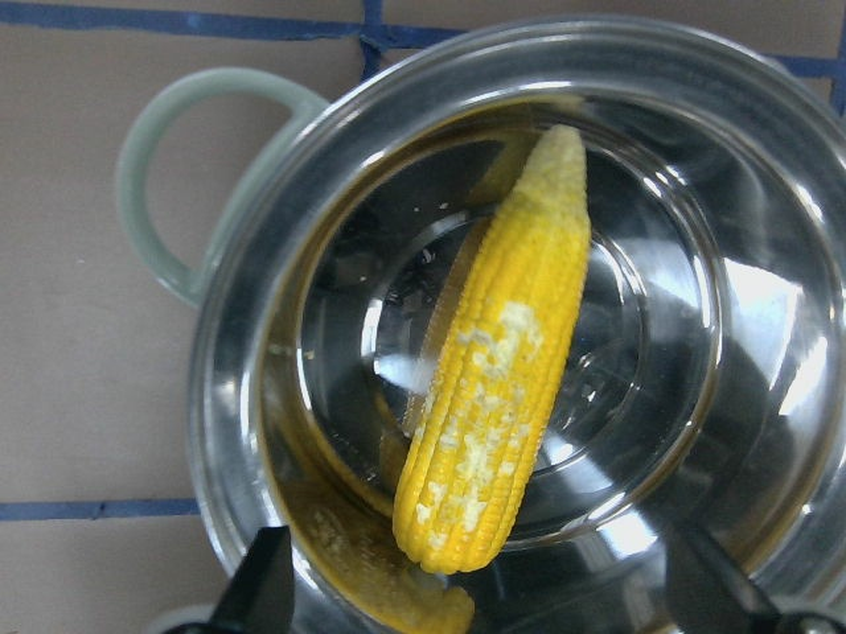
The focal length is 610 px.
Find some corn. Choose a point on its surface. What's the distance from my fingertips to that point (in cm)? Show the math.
Where the fingertips would meet: at (473, 538), depth ≈ 16.0 cm
Corn: at (477, 436), depth ≈ 23.0 cm
Forward = object depth - fingertip depth = 23.0 - 16.0 = 7.0 cm
Right of the fingertips ≈ 0.7 cm
Down from the fingertips ≈ -1.3 cm
Total distance = √(forward² + right² + down²) = √(7.0² + 0.7² + (-1.3)²) = 7.2 cm
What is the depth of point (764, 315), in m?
0.245
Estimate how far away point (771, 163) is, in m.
0.198
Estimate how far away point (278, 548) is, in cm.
13.4
